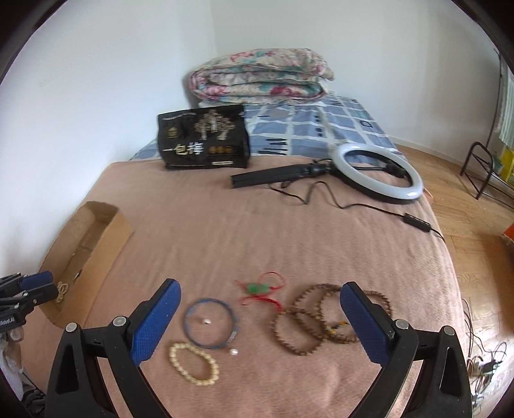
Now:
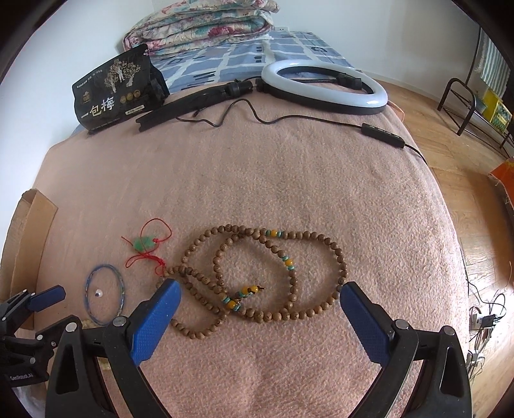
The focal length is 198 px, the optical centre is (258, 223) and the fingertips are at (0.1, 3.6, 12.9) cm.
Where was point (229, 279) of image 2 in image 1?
[327, 317]
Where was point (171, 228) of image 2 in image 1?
[283, 281]
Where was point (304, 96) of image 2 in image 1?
[366, 187]
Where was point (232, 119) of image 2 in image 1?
[315, 198]
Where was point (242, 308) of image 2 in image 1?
[337, 334]
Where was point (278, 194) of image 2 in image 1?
[354, 265]
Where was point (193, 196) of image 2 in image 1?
[297, 259]
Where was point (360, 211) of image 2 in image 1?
[401, 279]
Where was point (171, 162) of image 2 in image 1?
[272, 227]
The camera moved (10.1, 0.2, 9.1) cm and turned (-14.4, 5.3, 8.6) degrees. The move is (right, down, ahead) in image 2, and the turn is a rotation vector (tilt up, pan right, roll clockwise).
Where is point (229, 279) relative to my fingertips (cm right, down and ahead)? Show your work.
Same point in image 1: (327, 317)
Lens distortion: too large to triangulate
Depth: about 15.8 cm
Right of the camera: about -2.4 cm
Down from the camera: about 4.6 cm
From the fingertips = (right, down, depth) - fingertips = (-2.4, 4.6, 15.8) - (0.1, 3.6, 12.9) = (-2.5, 1.0, 2.9) cm
Between the fingers? no
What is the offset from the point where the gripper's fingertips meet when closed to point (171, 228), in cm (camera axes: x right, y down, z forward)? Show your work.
Same point in image 1: (283, 281)
Lens distortion: too large to triangulate
Depth: about 18.5 cm
Right of the camera: about -8.7 cm
Down from the camera: about 0.5 cm
From the fingertips = (right, down, depth) - fingertips = (-8.7, 0.5, 18.5) - (0.1, 3.6, 12.9) = (-8.8, -3.1, 5.6) cm
Between the fingers? no
